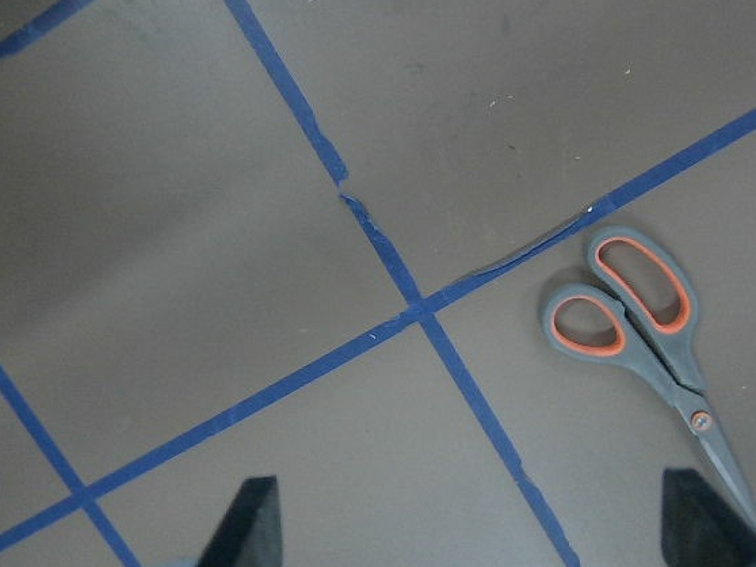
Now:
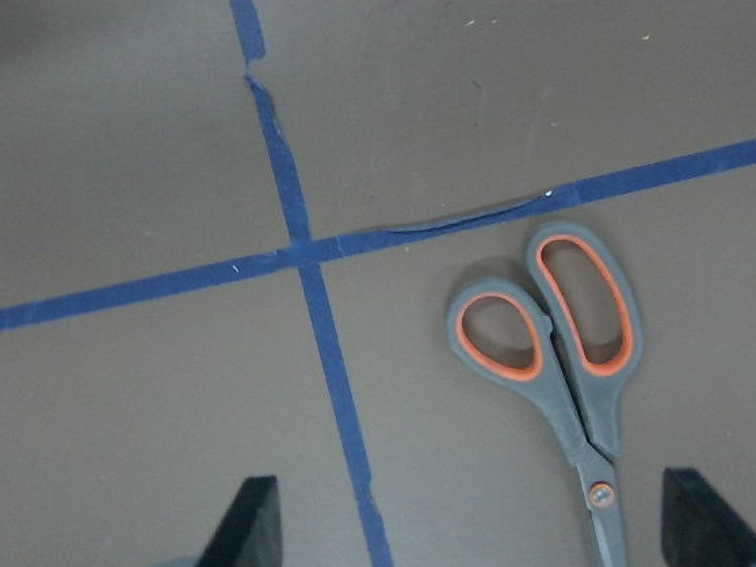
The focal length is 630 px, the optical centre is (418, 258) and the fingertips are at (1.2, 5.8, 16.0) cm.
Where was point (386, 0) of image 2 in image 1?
[426, 107]
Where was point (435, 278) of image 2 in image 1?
[524, 298]
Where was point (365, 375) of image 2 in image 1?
[493, 385]
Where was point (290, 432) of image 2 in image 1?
[450, 444]
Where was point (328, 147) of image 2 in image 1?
[415, 226]
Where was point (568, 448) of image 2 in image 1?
[664, 393]
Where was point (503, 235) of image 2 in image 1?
[565, 250]
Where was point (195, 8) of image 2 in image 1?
[287, 157]
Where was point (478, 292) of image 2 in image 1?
[560, 299]
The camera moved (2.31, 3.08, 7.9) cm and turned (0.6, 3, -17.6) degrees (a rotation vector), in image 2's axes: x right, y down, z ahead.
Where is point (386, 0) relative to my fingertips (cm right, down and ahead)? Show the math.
In image 1: (426, 107)
Lens distortion: small
Without the rotation = (426, 107) rotated by (-0.6, -3, 17.6) degrees = (438, 118)
Disparity in y = 118 - 0 = 118 px
Pixels from centre = 118 - 258 = -140 px
Depth = (focal length * move down - pixels from centre * move ahead) / disparity = (630 * 3.08 - (-140) * 7.9) / 118 = (1940.4 - (-1106)) / 118 = 3046.4 / 118 = 25.8 cm
Right of the camera = (x - centre x) * depth / focal length = (386 - 418) * 25.8 / 630 = -1.3 cm
Down from the camera = (y - centre y) * depth / focal length = (0 - 258) * 25.8 / 630 = -10.6 cm
From the fingertips = (right, down, depth) - fingertips = (-1.3, -10.6, 25.8) - (1.2, 5.8, 16.0) = (-2.5, -16.4, 9.8) cm
Between the fingers? no
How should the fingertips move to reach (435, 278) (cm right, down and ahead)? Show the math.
In image 1: (524, 298)
Lens distortion: small
Without the rotation = (524, 298) rotated by (-0.6, -3, 17.6) degrees = (473, 329)
Disparity in y = 329 - 278 = 51 px
Pixels from centre = 329 - 258 = 71 px
Depth = (focal length * move down - pixels from centre * move ahead) / disparity = (630 * 3.08 - 71 * 7.9) / 51 = (1940.4 - 560.9) / 51 = 1379.5 / 51 = 27.0 cm
Right of the camera = (x - centre x) * depth / focal length = (435 - 418) * 27.0 / 630 = 0.7 cm
Down from the camera = (y - centre y) * depth / focal length = (278 - 258) * 27.0 / 630 = 0.9 cm
From the fingertips = (right, down, depth) - fingertips = (0.7, 0.9, 27.0) - (1.2, 5.8, 16.0) = (-0.5, -4.9, 11.0) cm
Between the fingers? no
